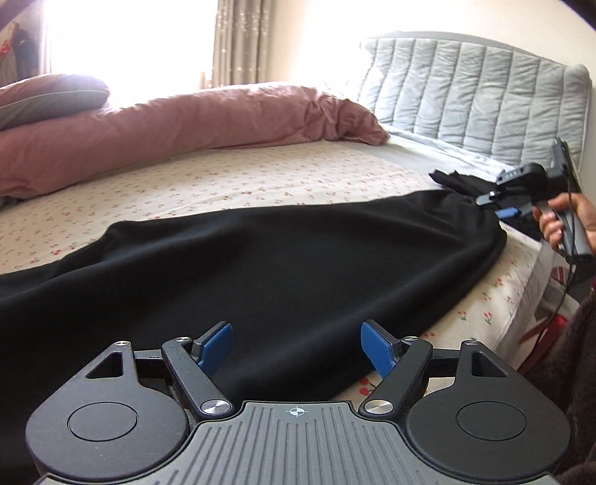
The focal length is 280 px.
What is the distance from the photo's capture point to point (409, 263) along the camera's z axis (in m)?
0.295

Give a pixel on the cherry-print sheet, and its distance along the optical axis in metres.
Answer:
(261, 179), 0.520 metres

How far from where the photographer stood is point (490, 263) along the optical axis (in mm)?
292

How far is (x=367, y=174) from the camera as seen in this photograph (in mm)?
646

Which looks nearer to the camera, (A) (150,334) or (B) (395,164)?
(A) (150,334)

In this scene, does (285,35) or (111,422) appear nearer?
(111,422)

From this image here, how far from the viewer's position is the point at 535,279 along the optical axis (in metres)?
0.304

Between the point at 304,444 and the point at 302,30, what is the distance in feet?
8.893

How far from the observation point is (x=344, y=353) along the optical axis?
179 millimetres

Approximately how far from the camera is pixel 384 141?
3.399 ft

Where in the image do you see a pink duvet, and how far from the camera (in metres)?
(179,127), 0.620 metres

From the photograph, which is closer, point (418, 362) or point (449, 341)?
point (418, 362)

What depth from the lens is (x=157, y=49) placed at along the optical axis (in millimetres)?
1719

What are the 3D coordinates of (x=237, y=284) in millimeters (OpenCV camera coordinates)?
(-58, 25, 255)

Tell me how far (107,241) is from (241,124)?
61.0 centimetres

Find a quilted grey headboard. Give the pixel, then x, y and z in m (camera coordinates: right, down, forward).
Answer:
[466, 86], at (0.771, -0.789, 0.929)

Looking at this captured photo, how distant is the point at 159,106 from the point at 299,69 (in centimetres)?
201.6

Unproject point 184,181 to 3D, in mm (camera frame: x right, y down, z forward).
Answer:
(-226, -150, 504)

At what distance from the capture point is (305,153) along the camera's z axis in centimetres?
78.4

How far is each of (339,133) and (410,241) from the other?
83.2 cm
